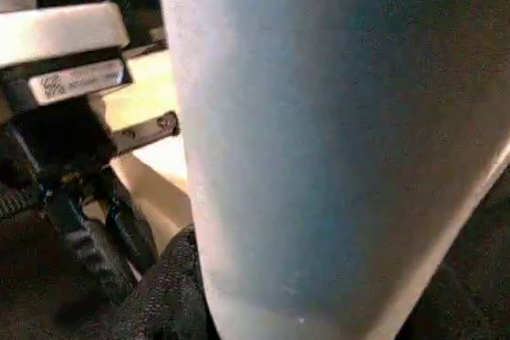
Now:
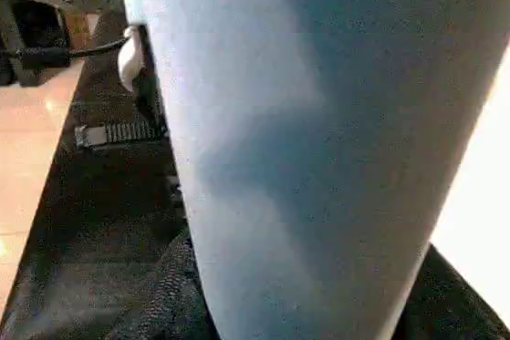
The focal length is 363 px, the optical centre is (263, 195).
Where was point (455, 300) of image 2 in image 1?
on the gripper
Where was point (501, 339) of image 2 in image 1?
on the gripper
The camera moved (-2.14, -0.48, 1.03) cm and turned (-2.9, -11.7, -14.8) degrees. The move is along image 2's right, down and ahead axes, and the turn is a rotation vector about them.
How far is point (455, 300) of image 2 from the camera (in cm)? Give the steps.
Match in image 1: it moves with the camera, so can't triangulate
Depth ≈ 7.1 cm
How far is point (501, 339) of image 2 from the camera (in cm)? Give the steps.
Match in image 1: it moves with the camera, so can't triangulate
Depth ≈ 6.3 cm
